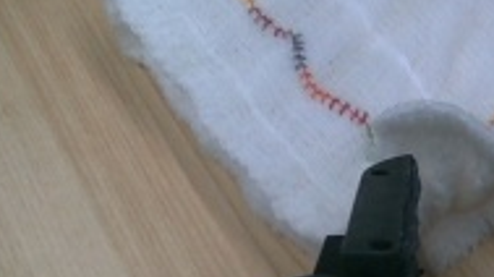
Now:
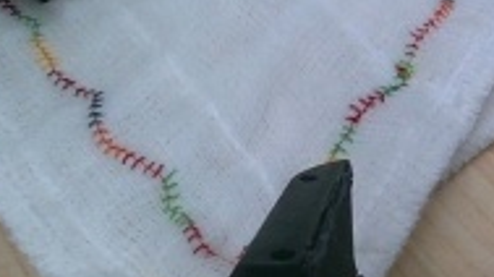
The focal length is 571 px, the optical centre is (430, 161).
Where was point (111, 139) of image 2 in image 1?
[315, 84]
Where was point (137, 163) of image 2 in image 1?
[344, 109]
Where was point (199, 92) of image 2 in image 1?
[387, 44]
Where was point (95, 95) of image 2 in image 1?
[294, 37]
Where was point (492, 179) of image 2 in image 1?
out of view
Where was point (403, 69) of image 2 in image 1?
out of view
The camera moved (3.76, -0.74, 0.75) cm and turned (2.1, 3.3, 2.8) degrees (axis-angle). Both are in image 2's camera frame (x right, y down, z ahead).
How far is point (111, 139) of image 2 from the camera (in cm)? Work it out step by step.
Match in image 1: (315, 84)
Lens distortion: small
With the camera's turn undone = (315, 84) rotated by (-2.1, -3.3, -2.8) degrees = (278, 111)
Disparity in x = 278 - 111 = 167 px
Pixels from centre = 278 - 430 = -152 px
Depth = (focal length * move right - pixels from centre * move ahead) / disparity = (571 * 3.76 - (-152) * 0.75) / 167 = (2146.96 - (-114)) / 167 = 2260.96 / 167 = 13.5 cm
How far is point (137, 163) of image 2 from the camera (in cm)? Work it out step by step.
Match in image 1: (344, 109)
Lens distortion: small
With the camera's turn undone = (344, 109) rotated by (-2.1, -3.3, -2.8) degrees = (308, 135)
Disparity in x = 308 - 137 = 171 px
Pixels from centre = 308 - 430 = -122 px
Depth = (focal length * move right - pixels from centre * move ahead) / disparity = (571 * 3.76 - (-122) * 0.75) / 171 = (2146.96 - (-91.5)) / 171 = 2238.46 / 171 = 13.1 cm
